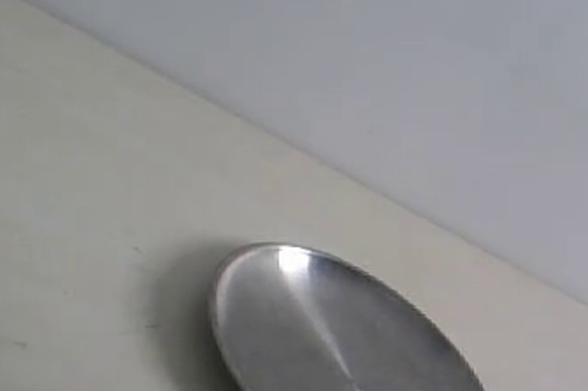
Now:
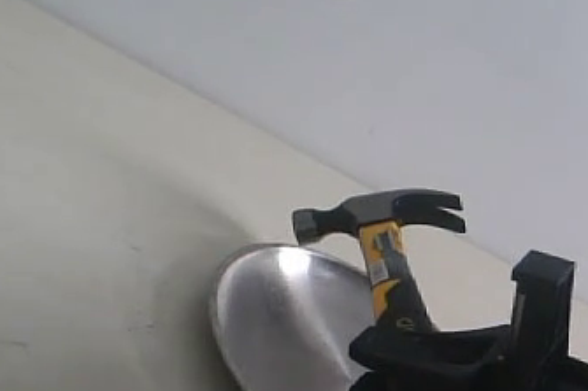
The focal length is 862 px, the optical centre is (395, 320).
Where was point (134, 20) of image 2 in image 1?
[133, 20]
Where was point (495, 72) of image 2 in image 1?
[495, 73]
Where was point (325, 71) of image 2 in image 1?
[324, 71]
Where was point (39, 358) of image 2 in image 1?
[39, 358]
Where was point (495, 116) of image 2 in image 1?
[495, 117]
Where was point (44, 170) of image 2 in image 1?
[44, 171]
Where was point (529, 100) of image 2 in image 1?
[528, 101]
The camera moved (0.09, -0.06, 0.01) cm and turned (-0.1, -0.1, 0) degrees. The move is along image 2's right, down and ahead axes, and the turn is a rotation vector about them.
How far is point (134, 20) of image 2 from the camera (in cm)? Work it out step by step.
Match in image 1: (133, 20)
Lens distortion: small
Corrected for the turn = (133, 20) rotated by (0.1, 0.1, 0) degrees = (134, 18)
Parallax in y = 18 − 20 = -2 px, too small to triangulate
Depth ≈ 62.2 cm
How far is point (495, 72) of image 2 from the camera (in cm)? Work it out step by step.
Match in image 1: (495, 73)
Lens distortion: small
Corrected for the turn = (495, 73) rotated by (0.1, 0.1, 0) degrees = (497, 71)
Parallax in x = 497 − 495 = 2 px, too small to triangulate
Depth ≈ 67.8 cm
